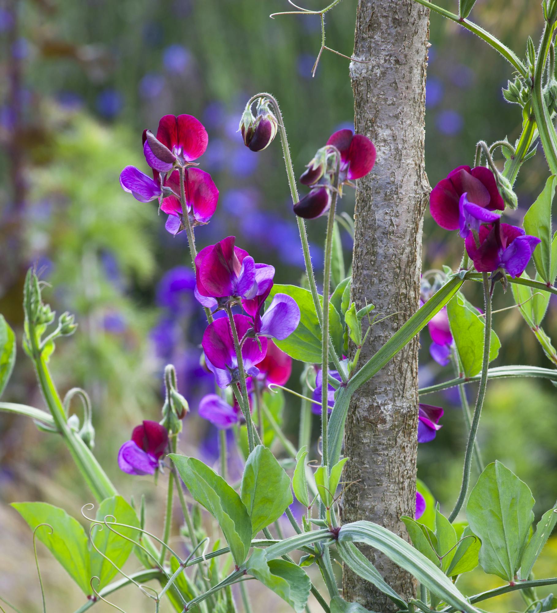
| direct distance the sweet pea flower seen at (x=229, y=274)–the magenta flower petal seen at (x=183, y=136) (centimeters) | 7.5 |
| the magenta flower petal seen at (x=183, y=136) depth (centimeters) | 45.2 |
| range to the green flower stem seen at (x=299, y=220) (centimeters) | 45.2 |
